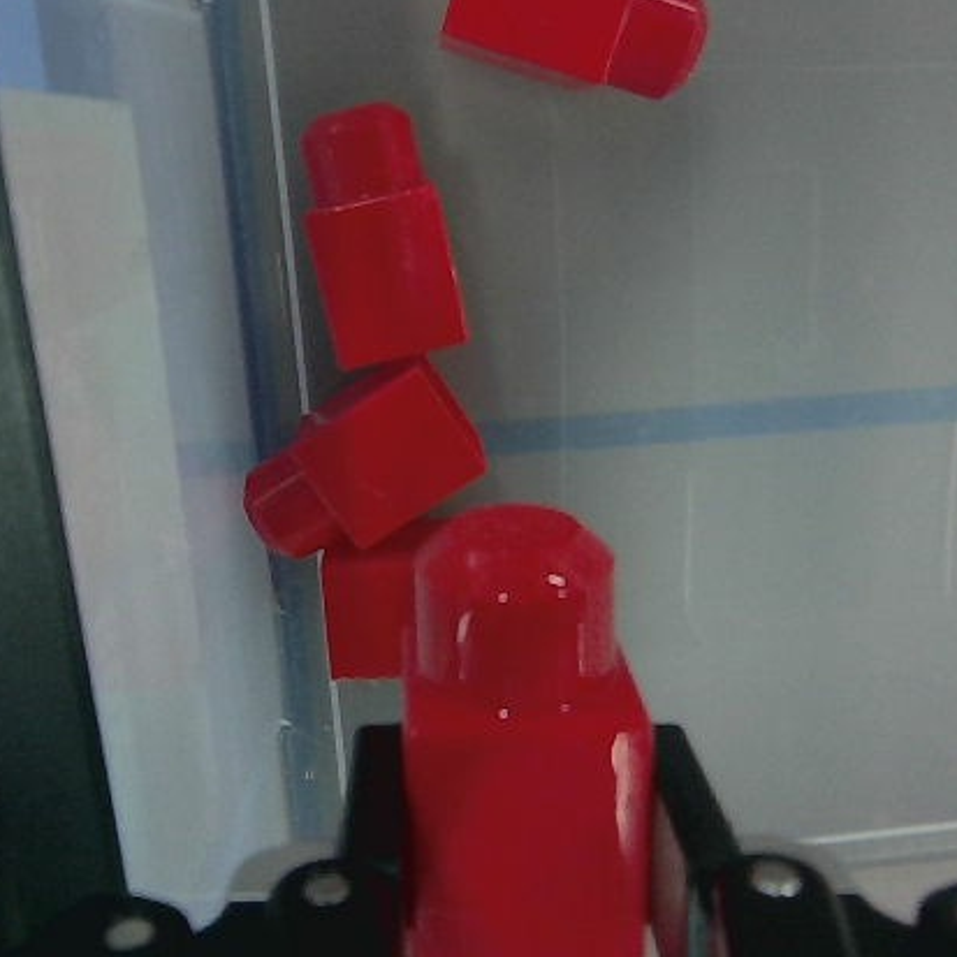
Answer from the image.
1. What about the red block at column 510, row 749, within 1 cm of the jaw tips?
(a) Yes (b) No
b
